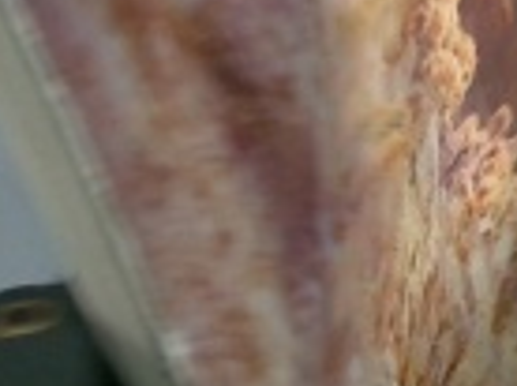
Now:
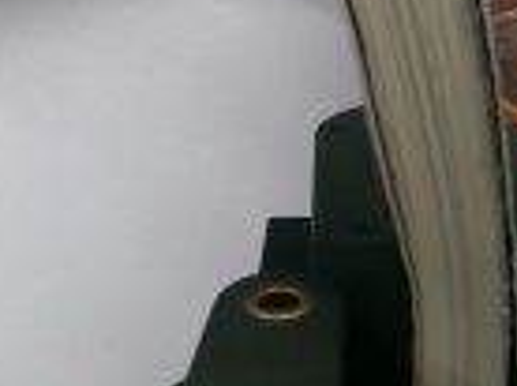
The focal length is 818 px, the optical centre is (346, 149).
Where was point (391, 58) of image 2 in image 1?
moved
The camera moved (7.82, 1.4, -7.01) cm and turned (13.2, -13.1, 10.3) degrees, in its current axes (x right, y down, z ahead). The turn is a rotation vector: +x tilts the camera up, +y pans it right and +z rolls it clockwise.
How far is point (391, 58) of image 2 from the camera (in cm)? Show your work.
In image 1: it moved, so can't triangulate
Estimated depth ~ 6.2 cm
